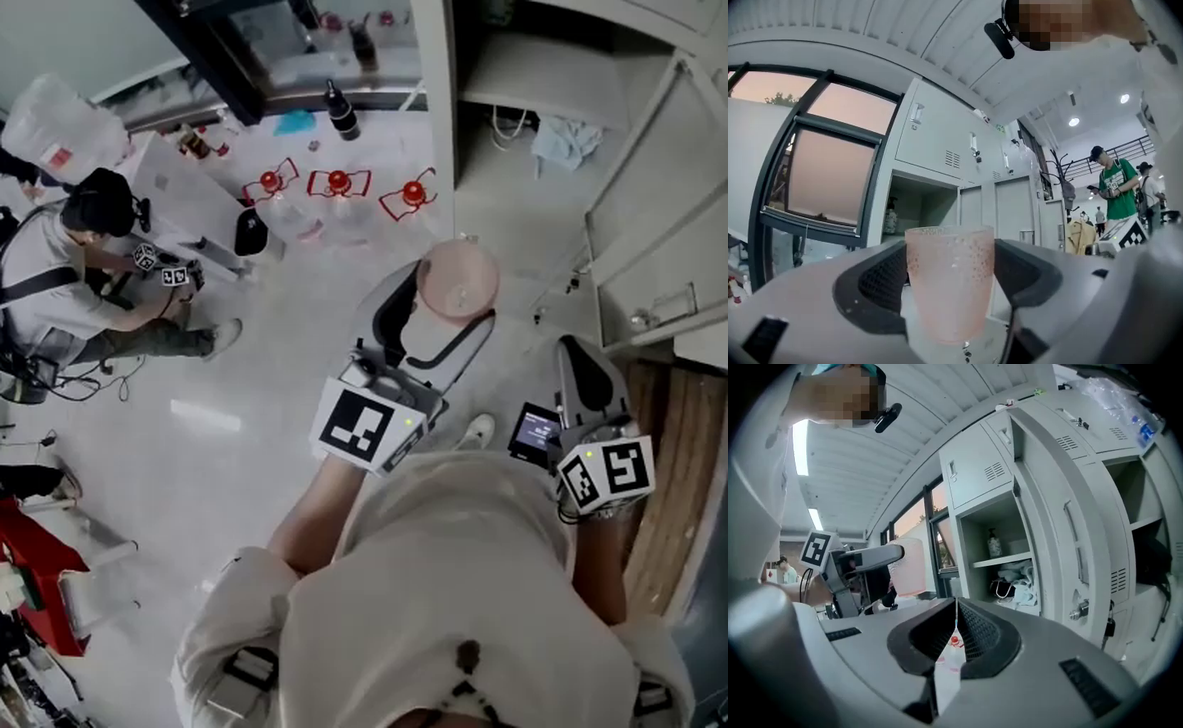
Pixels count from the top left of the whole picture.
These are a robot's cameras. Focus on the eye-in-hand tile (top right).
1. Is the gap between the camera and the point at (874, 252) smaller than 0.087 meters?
yes
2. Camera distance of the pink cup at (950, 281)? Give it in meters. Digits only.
0.07
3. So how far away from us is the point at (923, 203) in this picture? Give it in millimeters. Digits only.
728
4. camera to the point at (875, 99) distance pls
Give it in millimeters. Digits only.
1072
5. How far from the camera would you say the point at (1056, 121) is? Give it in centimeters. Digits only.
409
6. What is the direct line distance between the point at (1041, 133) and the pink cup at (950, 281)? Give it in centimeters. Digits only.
647
